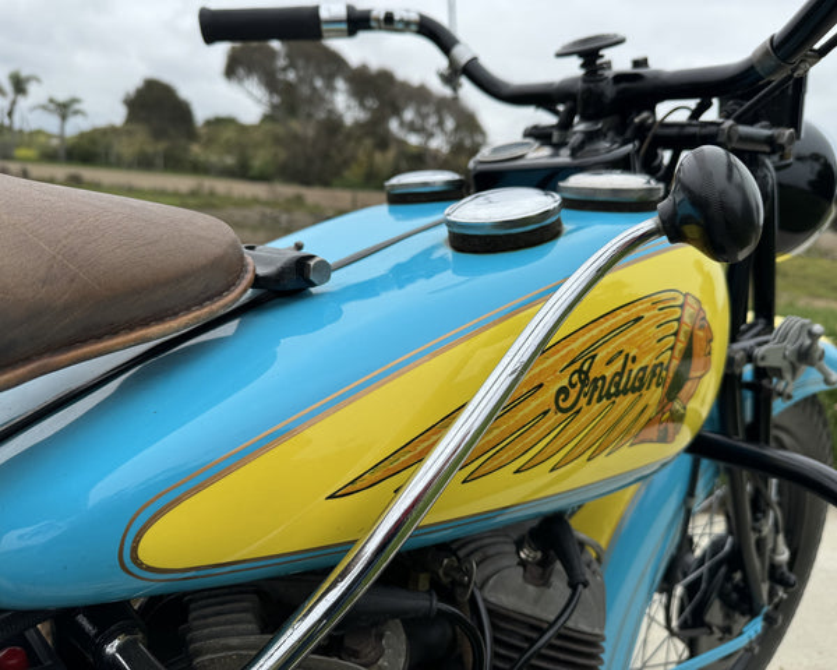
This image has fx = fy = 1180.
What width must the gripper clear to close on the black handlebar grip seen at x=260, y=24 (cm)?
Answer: 3.1 centimeters
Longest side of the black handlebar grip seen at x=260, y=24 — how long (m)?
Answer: 0.115 meters
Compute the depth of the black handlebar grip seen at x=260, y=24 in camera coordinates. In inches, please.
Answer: 45.2 inches
